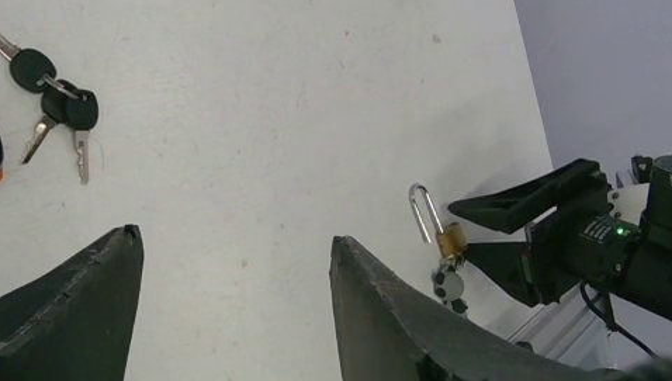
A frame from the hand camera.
(1) Estimate the distance between the camera and pixel x=430, y=236. (in meters) Reply in plain English.
Solution: The distance between the lens and pixel x=430, y=236 is 0.579 m.
(2) What's the depth to pixel x=494, y=20 (meters)? Reply in plain English.
Solution: Measured from the camera, pixel x=494, y=20 is 0.704 m away.
(3) how far is it pixel x=412, y=245 to pixel x=7, y=242
(in meters) Reply in plain English.
Solution: Going straight from pixel x=412, y=245 to pixel x=7, y=242 covers 0.352 m.
(4) Which has the larger depth value, pixel x=7, y=242 or pixel x=412, y=245? Reply in plain English.
Solution: Comparing how far pixel x=7, y=242 and pixel x=412, y=245 are from the camera, the farther is pixel x=412, y=245.
(5) In terms of depth, which comes first from the camera: pixel x=170, y=373 or pixel x=277, y=7? Reply in plain English.
Solution: Between pixel x=277, y=7 and pixel x=170, y=373, the nearer to the camera turns out to be pixel x=170, y=373.
(6) camera to pixel x=509, y=90 distance pls
(in meters) Reply in plain English.
Solution: The camera is separated from pixel x=509, y=90 by 0.714 m.
